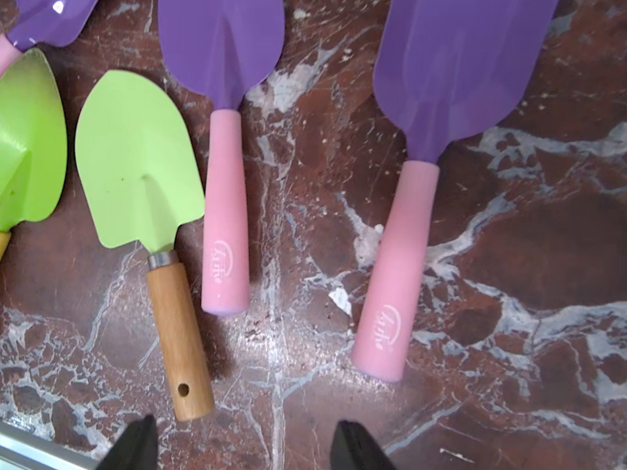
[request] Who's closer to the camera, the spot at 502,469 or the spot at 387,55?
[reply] The spot at 387,55
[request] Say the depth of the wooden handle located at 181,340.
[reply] 8.2 inches
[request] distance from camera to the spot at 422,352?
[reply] 9.2 inches
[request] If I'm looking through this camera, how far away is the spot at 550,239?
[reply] 8.7 inches
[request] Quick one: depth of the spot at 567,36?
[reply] 8.2 inches
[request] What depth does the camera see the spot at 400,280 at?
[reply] 7.9 inches
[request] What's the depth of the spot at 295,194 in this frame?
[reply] 8.8 inches
